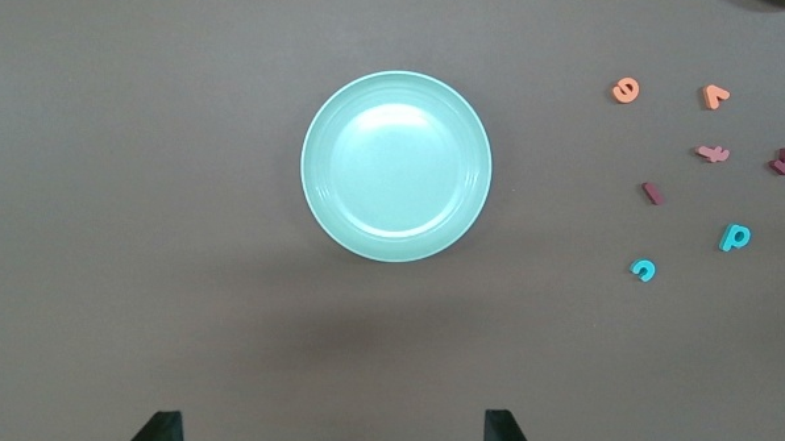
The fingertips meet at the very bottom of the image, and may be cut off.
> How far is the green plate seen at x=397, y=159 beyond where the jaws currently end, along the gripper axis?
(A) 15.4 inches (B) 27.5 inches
A
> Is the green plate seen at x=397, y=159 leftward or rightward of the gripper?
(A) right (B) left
A
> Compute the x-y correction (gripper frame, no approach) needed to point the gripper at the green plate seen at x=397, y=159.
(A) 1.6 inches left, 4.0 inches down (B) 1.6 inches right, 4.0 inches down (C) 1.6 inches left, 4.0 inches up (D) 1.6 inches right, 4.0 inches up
D
